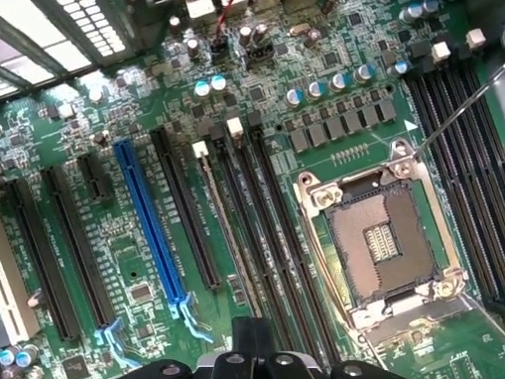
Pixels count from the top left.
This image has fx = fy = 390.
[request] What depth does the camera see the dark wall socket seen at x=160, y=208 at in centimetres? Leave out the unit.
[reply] Can't see any dark wall socket
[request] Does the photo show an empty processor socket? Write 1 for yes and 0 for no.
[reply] 1
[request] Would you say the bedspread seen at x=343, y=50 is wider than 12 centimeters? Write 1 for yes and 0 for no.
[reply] Bedspread not visible
